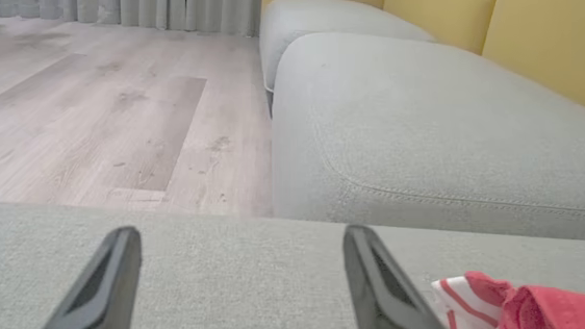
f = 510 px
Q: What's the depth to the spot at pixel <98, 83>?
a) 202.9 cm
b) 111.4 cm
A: a
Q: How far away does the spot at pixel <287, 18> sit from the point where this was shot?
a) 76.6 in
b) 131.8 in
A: a
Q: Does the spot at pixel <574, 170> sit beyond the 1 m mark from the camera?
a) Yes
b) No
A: b
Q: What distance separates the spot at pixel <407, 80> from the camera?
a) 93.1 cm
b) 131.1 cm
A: a
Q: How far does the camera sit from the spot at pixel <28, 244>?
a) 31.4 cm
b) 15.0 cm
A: a
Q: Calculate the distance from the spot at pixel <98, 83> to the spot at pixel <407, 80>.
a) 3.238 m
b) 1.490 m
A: b
